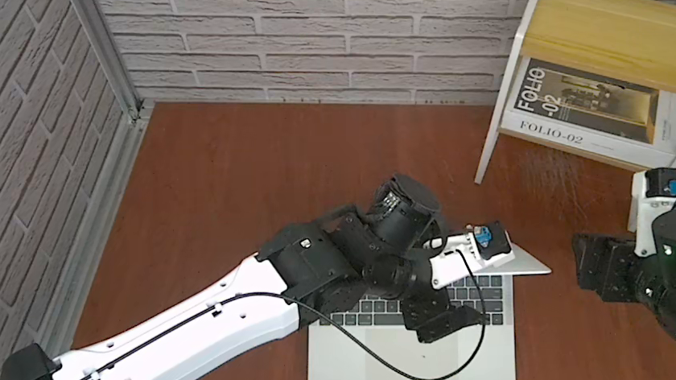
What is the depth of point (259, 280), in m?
0.488
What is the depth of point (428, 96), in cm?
125.1
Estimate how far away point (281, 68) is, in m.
1.198
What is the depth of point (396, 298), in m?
0.606
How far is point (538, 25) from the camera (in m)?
0.898
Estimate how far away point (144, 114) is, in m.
1.238
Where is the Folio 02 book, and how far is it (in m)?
(556, 101), 0.962 m
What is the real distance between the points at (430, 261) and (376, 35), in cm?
61.9
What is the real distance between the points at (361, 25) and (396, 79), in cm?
15.5
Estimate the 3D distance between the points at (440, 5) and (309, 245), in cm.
69.3
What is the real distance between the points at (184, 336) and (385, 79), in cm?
84.4
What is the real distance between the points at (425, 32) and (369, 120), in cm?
21.4
